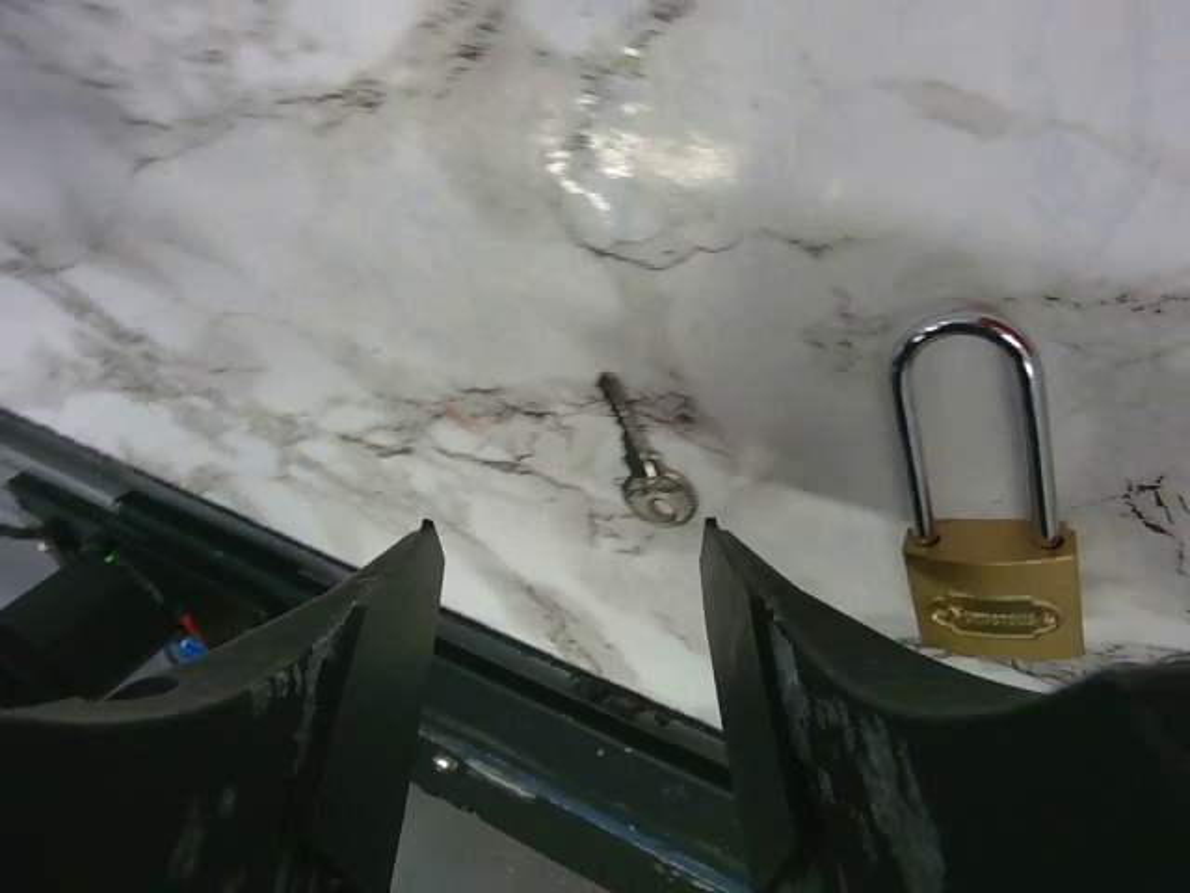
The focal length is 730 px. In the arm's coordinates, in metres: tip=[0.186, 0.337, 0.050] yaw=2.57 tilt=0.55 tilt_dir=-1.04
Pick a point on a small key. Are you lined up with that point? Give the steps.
Small key: at (659, 493)
Where the gripper would land: (647, 452)
Error right in the picture ≈ 0.004 m
Error up in the picture ≈ -0.012 m
Picture right, in the arm's axes = (cos(yaw), sin(yaw)) = (cos(2.57), sin(2.57)) = (-0.841, 0.541)
Picture up, in the arm's axes = (-sin(yaw), cos(yaw)) = (-0.541, -0.841)
Move = error right × picture right + error up × picture up = 0.004 × (-0.841, 0.541) + (-0.012) × (-0.541, -0.841) = (0.003, 0.012) m
Goal = tip + move = (0.186, 0.337) + (0.003, 0.012) = (0.189, 0.349) m
Distance to move = √(0.003² + 0.012²) = 0.012 m
Lined up (within 0.02 m)? 0.012 < 0.02, so yes
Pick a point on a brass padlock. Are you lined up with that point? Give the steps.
Brass padlock: at (993, 585)
Where the gripper would land: (647, 452)
Error right in the picture ≈ 0.078 m
Error up in the picture ≈ 0.001 m
Picture right, in the arm's axes = (cos(yaw), sin(yaw)) = (cos(2.57), sin(2.57)) = (-0.841, 0.541)
Picture up, in the arm's axes = (-sin(yaw), cos(yaw)) = (-0.541, -0.841)
Move = error right × picture right + error up × picture up = 0.078 × (-0.841, 0.541) + 0.001 × (-0.541, -0.841) = (-0.066, 0.041) m
Goal = tip + move = (0.186, 0.337) + (-0.066, 0.041) = (0.120, 0.378) m
Distance to move = √((-0.066)² + 0.041²) = 0.078 m
Lined up (within 0.02 m)? 0.078 ≥ 0.02, so no
